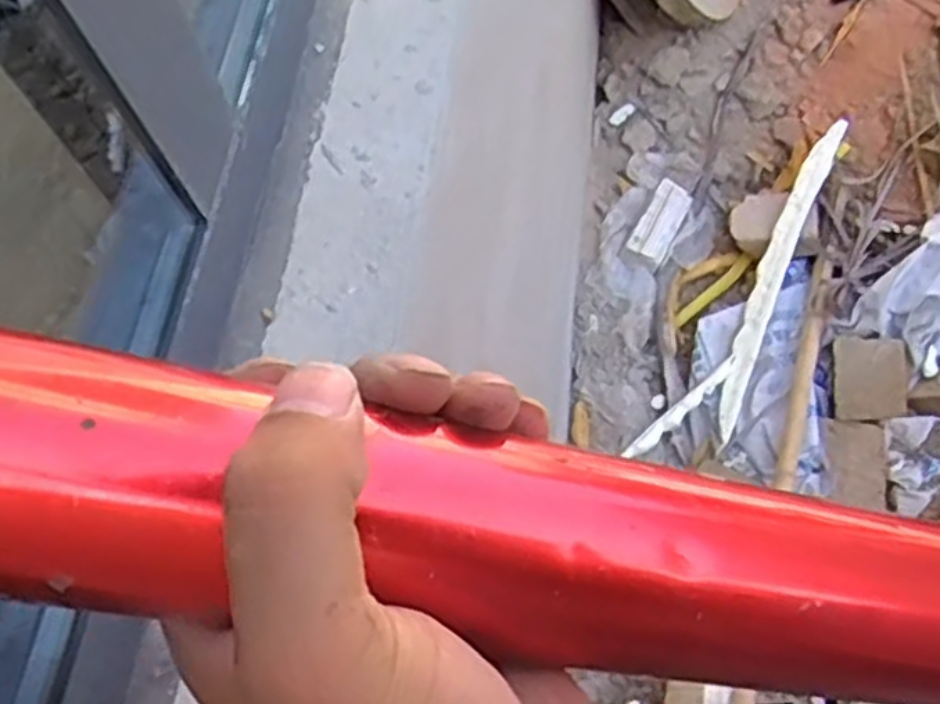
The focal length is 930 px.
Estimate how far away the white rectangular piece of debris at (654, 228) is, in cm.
172.0
